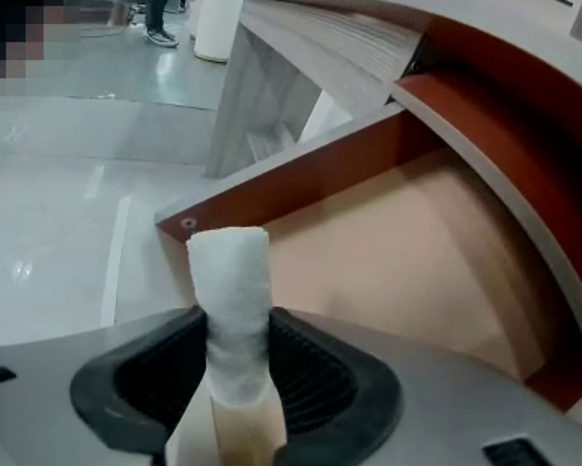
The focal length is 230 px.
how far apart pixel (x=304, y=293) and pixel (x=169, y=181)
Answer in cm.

A string stretched from pixel (x=304, y=293) to pixel (x=169, y=181) would measure 82.6 centimeters.

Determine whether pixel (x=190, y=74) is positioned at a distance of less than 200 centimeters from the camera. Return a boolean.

true

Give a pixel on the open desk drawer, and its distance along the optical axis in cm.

(x=414, y=248), 15.1 centimeters

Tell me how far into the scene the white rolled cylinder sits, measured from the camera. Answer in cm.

The depth at the white rolled cylinder is 9.8 centimeters.

